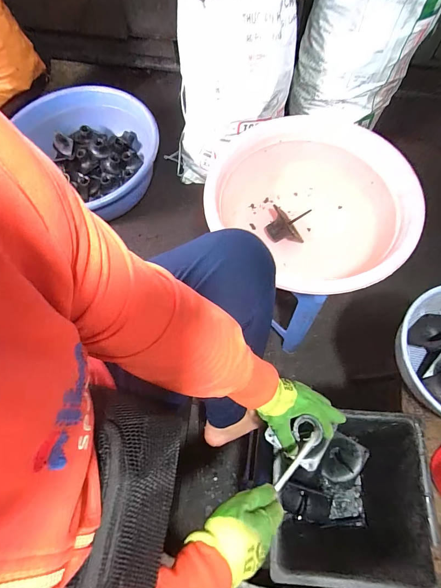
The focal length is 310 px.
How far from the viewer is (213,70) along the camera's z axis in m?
0.974

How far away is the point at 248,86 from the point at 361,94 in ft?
1.502

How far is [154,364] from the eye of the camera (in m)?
0.309

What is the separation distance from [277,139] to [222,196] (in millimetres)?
200

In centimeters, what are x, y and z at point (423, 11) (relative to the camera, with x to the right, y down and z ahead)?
(60.8, -84.7, 92.8)

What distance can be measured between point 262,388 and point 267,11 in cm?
104.1

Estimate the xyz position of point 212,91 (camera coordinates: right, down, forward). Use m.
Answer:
(-0.028, -0.676, 1.032)

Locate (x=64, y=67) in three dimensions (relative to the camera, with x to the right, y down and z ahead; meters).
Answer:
(-0.895, -1.296, 1.767)

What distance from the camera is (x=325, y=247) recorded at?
723mm

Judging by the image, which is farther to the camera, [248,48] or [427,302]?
[248,48]

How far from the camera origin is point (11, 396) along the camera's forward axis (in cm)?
14.1

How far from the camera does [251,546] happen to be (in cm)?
34.3

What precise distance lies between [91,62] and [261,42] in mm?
1289

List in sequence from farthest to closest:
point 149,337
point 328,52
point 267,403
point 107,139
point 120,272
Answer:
point 107,139 → point 328,52 → point 267,403 → point 149,337 → point 120,272

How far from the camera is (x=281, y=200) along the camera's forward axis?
74.4 cm

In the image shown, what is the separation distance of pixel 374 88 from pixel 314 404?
3.938 ft

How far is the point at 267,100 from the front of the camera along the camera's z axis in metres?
1.037

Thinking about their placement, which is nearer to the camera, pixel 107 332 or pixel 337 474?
pixel 107 332

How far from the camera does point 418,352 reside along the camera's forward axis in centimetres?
62.6

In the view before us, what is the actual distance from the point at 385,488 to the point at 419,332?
0.302 meters

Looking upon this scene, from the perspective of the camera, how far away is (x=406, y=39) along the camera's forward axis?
99.3 centimetres

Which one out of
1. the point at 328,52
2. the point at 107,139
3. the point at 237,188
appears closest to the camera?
the point at 237,188

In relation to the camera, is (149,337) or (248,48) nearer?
(149,337)
